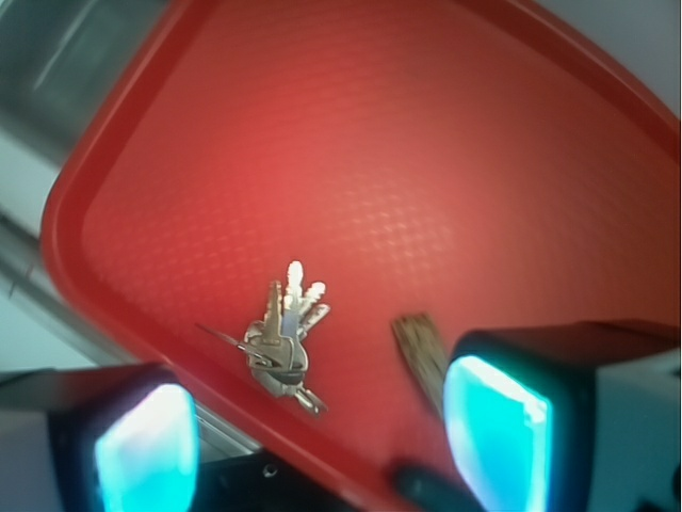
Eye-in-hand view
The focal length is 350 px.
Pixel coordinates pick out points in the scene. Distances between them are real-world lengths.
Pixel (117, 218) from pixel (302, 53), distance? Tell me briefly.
Close to 14.7 cm.
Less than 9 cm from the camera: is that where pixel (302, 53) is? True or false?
False
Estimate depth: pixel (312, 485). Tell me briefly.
It's roughly 18.3 cm from the lens.
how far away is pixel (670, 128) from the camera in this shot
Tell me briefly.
Maybe 19.8 cm.
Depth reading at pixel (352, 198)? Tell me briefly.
20.2 cm, roughly.
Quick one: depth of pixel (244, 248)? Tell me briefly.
Estimated at 20.1 cm.
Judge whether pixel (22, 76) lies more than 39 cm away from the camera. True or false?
False
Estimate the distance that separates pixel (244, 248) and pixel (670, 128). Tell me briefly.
Just about 28.0 cm.
